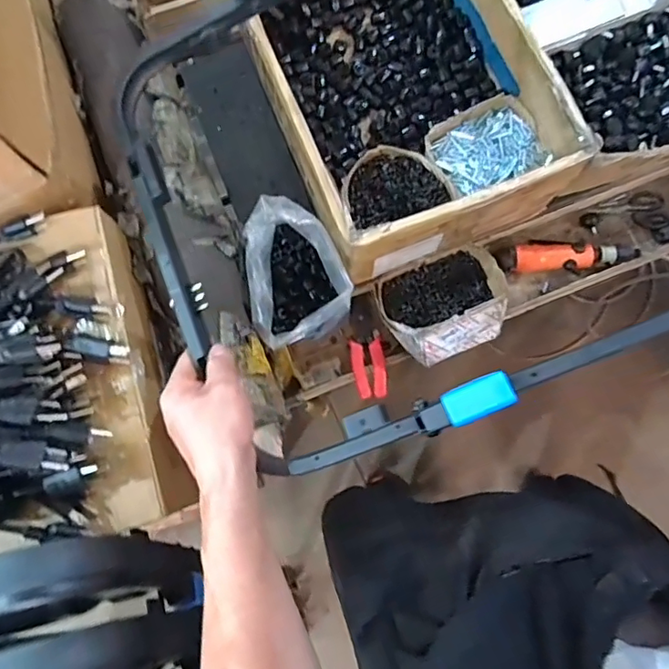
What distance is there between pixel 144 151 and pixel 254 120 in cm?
37.3

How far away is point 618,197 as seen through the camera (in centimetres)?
91.7

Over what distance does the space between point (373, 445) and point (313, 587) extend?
1009 millimetres

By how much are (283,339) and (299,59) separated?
19.48 inches

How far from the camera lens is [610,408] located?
157.9cm

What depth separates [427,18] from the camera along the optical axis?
87.8cm

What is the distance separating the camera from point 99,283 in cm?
57.9

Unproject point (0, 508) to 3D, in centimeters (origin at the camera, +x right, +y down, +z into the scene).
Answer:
(-31.2, 16.0, 51.8)

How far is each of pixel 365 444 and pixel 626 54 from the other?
0.791 m

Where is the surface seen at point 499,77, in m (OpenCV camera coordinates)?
(0.256, -0.403, 0.845)

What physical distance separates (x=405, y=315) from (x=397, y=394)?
1.981ft

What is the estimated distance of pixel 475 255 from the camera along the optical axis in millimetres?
827

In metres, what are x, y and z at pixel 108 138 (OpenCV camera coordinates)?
(-0.298, -0.258, 0.703)

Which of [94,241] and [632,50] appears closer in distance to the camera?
[94,241]

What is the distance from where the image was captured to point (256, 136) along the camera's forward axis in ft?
3.017

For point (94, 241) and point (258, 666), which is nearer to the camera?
point (258, 666)

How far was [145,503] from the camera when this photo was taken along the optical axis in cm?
54.7

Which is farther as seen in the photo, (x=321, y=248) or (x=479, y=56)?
(x=479, y=56)

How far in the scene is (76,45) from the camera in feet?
2.316

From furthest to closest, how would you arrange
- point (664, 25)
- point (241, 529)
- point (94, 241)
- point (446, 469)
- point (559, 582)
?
point (446, 469) > point (664, 25) > point (94, 241) > point (241, 529) > point (559, 582)

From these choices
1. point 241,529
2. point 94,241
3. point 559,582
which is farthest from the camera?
point 94,241

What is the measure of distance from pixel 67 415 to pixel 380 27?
0.802m

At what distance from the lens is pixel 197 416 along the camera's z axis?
19.41 inches
